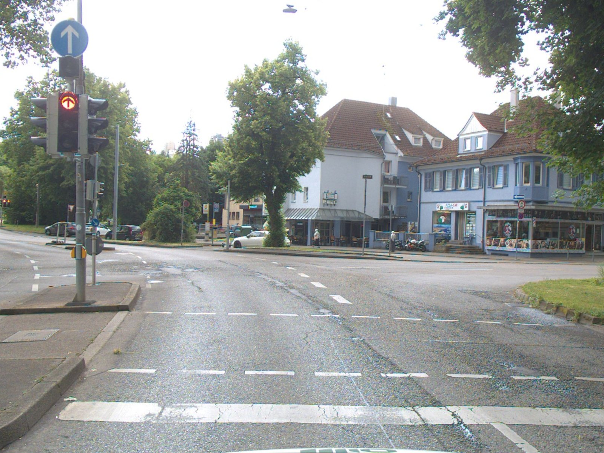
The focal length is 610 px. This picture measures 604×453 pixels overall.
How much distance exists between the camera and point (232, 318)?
9765mm

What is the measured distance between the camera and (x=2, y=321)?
9578 mm

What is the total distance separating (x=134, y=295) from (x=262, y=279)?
5.58m

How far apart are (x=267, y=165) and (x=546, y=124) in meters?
23.5

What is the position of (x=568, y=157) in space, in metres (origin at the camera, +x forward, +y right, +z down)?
(15.17, 6.70, -1.65)

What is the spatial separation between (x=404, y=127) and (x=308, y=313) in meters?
55.0

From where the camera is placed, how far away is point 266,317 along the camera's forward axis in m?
9.90

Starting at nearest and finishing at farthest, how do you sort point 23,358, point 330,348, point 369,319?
point 23,358 → point 330,348 → point 369,319

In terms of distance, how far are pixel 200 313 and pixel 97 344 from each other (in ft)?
9.77

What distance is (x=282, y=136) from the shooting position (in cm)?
3588

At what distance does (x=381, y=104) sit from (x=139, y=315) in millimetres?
58451

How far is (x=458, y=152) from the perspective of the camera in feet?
169

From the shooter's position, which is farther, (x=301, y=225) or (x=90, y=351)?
(x=301, y=225)

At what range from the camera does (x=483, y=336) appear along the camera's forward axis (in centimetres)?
878

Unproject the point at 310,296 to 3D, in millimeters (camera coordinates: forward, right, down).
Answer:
(13252, 194, 1442)

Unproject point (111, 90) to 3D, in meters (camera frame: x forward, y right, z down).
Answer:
(71.18, -22.06, -15.10)

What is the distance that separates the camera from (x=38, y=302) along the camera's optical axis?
11026 mm

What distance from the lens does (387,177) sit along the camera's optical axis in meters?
60.2

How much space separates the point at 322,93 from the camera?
34.7 m

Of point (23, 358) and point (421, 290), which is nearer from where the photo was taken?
point (23, 358)

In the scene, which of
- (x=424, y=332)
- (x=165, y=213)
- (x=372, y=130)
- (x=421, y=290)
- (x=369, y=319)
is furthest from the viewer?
(x=372, y=130)

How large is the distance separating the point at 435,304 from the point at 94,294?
22.3 feet
